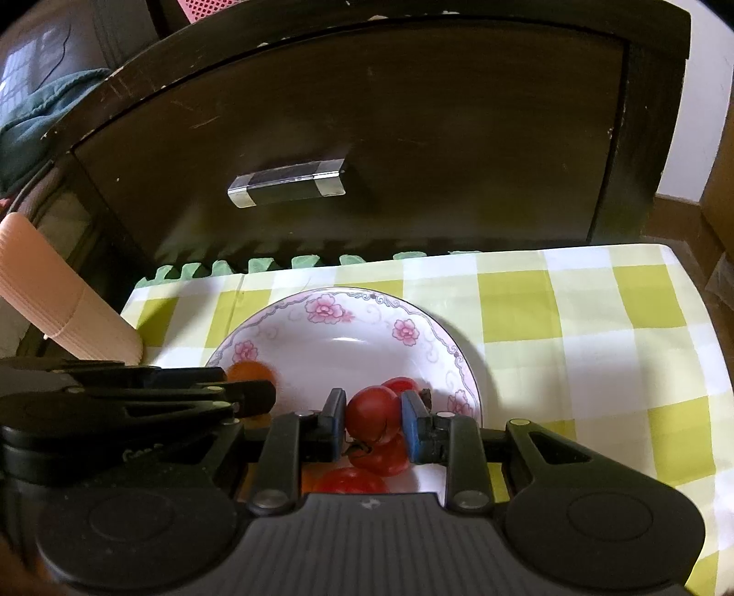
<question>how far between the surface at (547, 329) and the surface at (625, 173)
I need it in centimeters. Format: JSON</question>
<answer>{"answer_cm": 12.5}</answer>
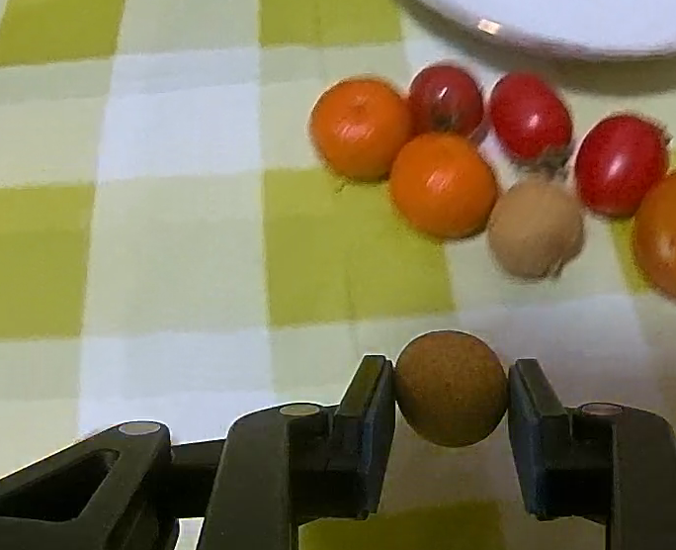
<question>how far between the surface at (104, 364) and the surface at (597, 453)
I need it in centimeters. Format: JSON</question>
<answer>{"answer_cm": 14.7}</answer>
